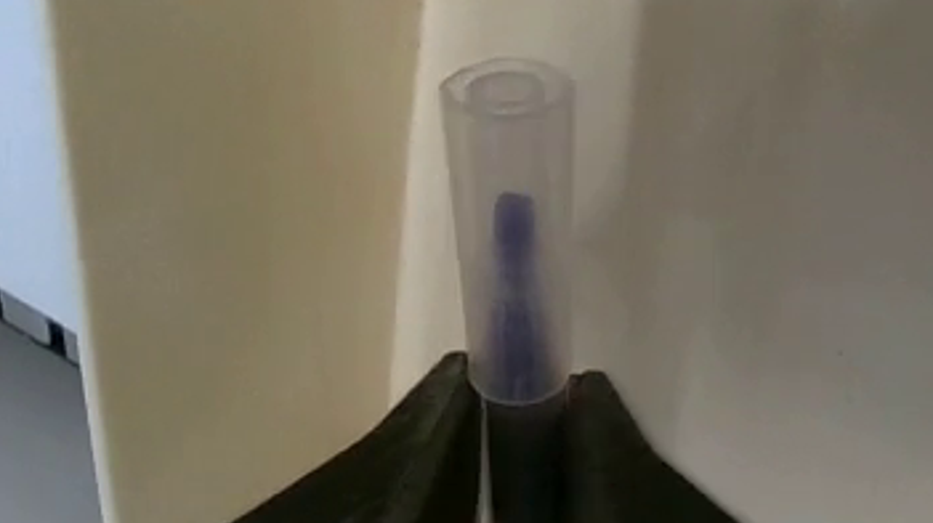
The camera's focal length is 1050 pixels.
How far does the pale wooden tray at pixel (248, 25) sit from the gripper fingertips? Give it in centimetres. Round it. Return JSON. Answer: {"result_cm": 6}
